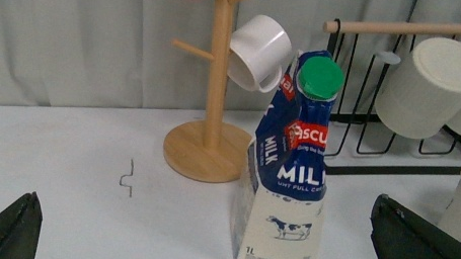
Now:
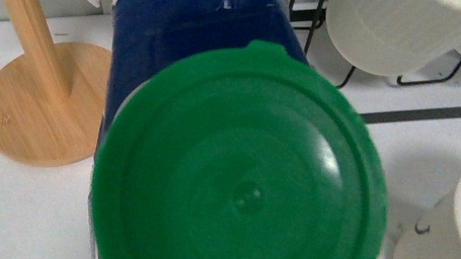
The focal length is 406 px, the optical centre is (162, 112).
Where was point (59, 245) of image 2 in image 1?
[231, 220]
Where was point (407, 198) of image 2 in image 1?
[437, 211]
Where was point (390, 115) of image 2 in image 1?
[417, 171]
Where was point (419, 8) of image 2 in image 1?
[428, 91]
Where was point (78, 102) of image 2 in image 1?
[225, 150]
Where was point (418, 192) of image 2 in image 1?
[443, 209]
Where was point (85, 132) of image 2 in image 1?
[234, 164]
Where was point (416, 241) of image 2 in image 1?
[447, 212]
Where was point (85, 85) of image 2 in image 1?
[227, 142]
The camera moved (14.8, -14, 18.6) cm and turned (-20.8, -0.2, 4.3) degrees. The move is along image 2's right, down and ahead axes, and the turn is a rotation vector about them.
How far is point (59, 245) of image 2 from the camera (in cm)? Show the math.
Same point in image 1: (231, 220)
Lens distortion: small
With the camera's turn undone = (231, 220) rotated by (20.8, 0.2, -4.3) degrees = (233, 65)
Parallax in y = 65 - 245 = -180 px
Pixels from centre = 65 - 112 = -47 px
Depth = (focal length * move down - pixels from centre * move ahead) / parallax = (406 * (-14) - (-47) * 18.6) / (-180) = (-5684 - (-874.2)) / (-180) = -4809.8 / (-180) = 26.7 cm
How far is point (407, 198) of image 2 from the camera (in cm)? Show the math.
Same point in image 1: (437, 211)
Lens distortion: small
With the camera's turn undone = (437, 211) rotated by (20.8, 0.2, -4.3) degrees = (437, 41)
Parallax in y = 41 - 198 = -157 px
Pixels from centre = 41 - 112 = -71 px
Depth = (focal length * move down - pixels from centre * move ahead) / parallax = (406 * (-14) - (-71) * 18.6) / (-157) = (-5684 - (-1320.6)) / (-157) = -4363.4 / (-157) = 27.8 cm
